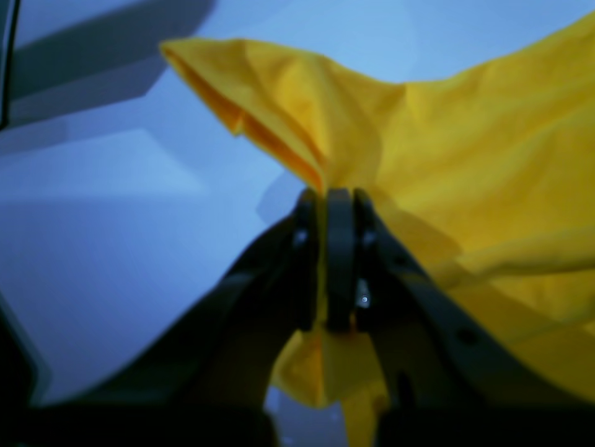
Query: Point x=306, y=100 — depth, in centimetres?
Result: About 15.1 cm
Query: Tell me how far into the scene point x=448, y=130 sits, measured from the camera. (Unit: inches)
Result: About 6.2 in
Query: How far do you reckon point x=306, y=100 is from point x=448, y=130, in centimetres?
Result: About 7.0 cm
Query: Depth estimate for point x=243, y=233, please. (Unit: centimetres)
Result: About 24.0 cm
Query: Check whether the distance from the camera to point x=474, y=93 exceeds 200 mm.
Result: No
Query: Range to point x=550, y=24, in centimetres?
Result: About 15.2 cm
